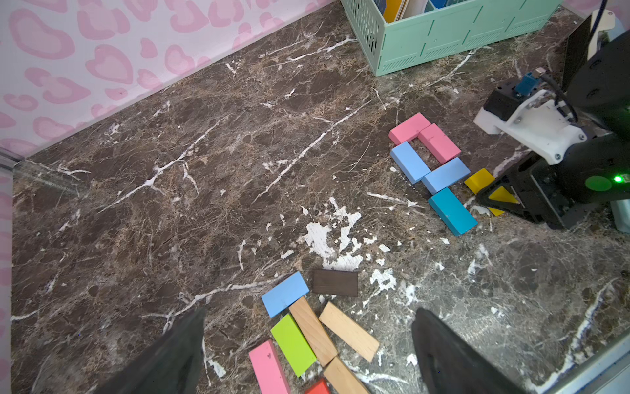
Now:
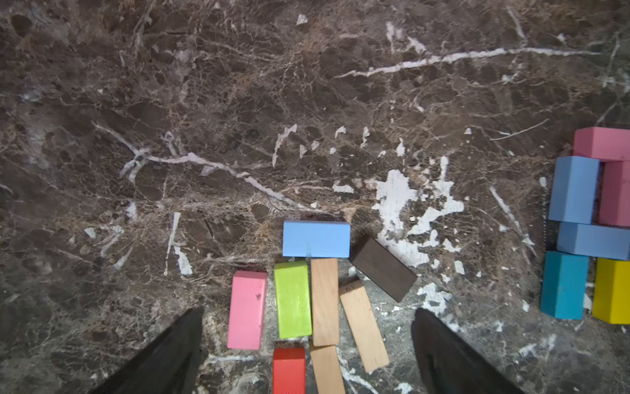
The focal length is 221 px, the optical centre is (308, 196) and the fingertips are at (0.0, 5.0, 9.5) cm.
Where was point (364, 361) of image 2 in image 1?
[365, 356]
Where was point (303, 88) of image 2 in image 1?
[238, 220]
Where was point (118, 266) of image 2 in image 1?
out of view
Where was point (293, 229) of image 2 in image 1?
[268, 296]
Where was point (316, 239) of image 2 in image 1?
[284, 293]
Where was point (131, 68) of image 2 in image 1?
[150, 273]
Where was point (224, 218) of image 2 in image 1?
[230, 320]
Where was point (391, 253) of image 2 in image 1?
[337, 270]
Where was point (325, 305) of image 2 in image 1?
[313, 332]
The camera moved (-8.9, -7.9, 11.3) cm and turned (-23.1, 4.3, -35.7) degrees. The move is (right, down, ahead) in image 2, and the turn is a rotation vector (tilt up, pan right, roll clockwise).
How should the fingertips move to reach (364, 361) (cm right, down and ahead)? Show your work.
Same point in image 1: (365, 356)
Lens distortion: small
Corrected for the turn = (365, 356) rotated by (23.1, -4.3, 35.7) degrees = (279, 248)
Parallax in y = 248 - 361 = -113 px
Pixels from centre = 248 - 196 = 52 px
Depth = (focal length × move down - pixels from centre × move ahead) / parallax = (221 × (-7.9) - 52 × 11.3) / (-113) = (-1745.9 - 587.6) / (-113) = -2333.5 / (-113) = 20.7 cm
Right of the camera ≈ 5.3 cm
Down from the camera ≈ 14.5 cm
Offset = (right, down, depth) - fingertips = (5.3, 14.5, 20.7) - (0.0, 5.0, 9.5) = (5.3, 9.5, 11.2) cm
Would closing now pinch that exact spot? no
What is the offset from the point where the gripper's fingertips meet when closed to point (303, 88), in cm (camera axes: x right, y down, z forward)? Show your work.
Same point in image 1: (238, 220)
Lens distortion: small
Corrected for the turn = (238, 220) rotated by (23.1, -4.3, 35.7) degrees = (242, 77)
Parallax in x = 242 - 303 = -61 px
Pixels from centre = 242 - 308 = -66 px
Depth = (focal length × move right - pixels from centre × move ahead) / parallax = (221 × (-8.9) - (-66) × 11.3) / (-61) = (-1966.9 - (-745.8)) / (-61) = -1221.1 / (-61) = 20.0 cm
Right of the camera ≈ -0.4 cm
Down from the camera ≈ -9.1 cm
Offset = (right, down, depth) - fingertips = (-0.4, -9.1, 20.0) - (0.0, 5.0, 9.5) = (-0.4, -14.1, 10.5) cm
Would closing now pinch that exact spot? no
